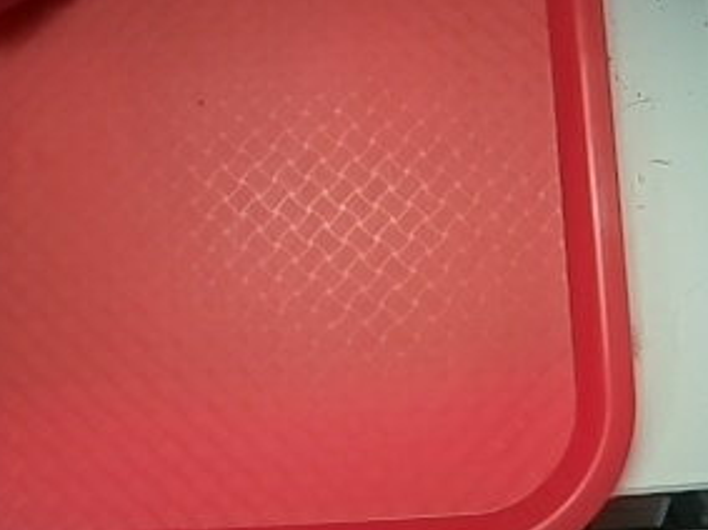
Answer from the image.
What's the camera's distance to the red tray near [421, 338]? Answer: Looking through the camera, the red tray near [421, 338] is about 30.3 cm away.
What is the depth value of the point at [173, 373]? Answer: The estimated depth of the point at [173, 373] from the camera is 30.6 cm.
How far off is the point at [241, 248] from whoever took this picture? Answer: The point at [241, 248] has a depth from the camera of 31.1 cm.
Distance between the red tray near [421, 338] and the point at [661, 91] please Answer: The vector from the red tray near [421, 338] to the point at [661, 91] has a length of 13.3 cm.
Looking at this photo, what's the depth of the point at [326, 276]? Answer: In camera coordinates, the point at [326, 276] has a depth of 30.8 cm.
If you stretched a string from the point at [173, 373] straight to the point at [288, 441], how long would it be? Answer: In the real scene, the point at [173, 373] and the point at [288, 441] are separated by 4.9 cm, point to point.
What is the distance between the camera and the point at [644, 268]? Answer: The camera sees the point at [644, 268] at a depth of 30.3 cm.
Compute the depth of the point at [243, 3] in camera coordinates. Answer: The range from the camera to the point at [243, 3] is 32.5 cm.
